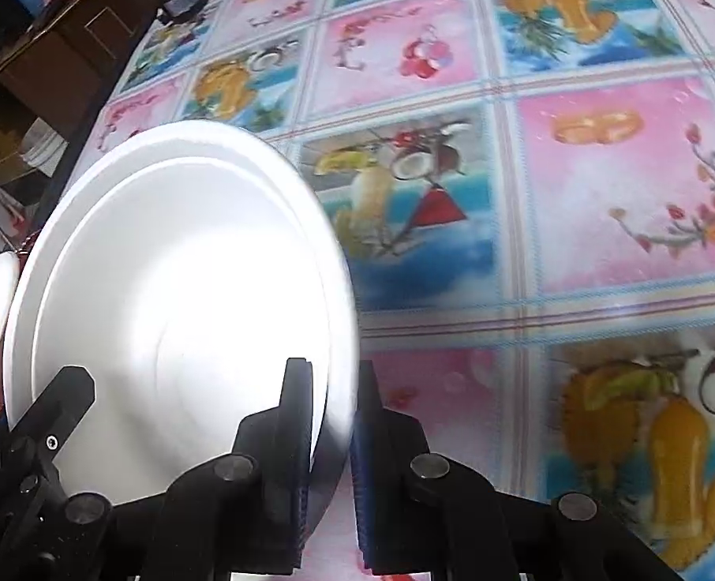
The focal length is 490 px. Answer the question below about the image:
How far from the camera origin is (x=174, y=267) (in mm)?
177

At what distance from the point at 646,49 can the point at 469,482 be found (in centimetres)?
29.8

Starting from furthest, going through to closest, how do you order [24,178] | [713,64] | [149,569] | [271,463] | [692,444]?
[24,178], [713,64], [692,444], [271,463], [149,569]

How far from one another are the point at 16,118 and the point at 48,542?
2344 mm

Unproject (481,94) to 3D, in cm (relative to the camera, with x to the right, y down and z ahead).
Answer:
(7.9, -12.0, 27.7)

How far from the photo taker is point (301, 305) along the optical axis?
0.521 feet

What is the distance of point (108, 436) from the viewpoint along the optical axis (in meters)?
0.161

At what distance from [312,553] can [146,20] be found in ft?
2.331

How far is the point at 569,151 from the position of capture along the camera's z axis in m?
0.237

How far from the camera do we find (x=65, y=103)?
141.4 cm

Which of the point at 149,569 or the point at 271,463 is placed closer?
the point at 149,569

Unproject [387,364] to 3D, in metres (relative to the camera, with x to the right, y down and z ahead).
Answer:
(0.015, 0.035, 0.230)

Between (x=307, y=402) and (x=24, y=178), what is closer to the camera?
(x=307, y=402)

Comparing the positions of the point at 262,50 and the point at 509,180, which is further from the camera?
the point at 262,50

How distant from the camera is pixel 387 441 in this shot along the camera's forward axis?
8.9 centimetres

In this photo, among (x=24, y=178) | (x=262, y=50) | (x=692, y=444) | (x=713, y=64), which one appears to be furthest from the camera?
(x=24, y=178)

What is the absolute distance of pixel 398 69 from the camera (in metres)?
0.316

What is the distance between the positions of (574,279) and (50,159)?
207.2 cm

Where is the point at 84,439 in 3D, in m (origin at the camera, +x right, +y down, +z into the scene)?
(-0.101, 0.058, 0.155)

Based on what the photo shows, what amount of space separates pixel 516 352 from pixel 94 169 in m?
0.189

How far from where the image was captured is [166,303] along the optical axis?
181 mm

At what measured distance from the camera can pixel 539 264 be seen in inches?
8.67

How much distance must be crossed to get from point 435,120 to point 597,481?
0.220 metres
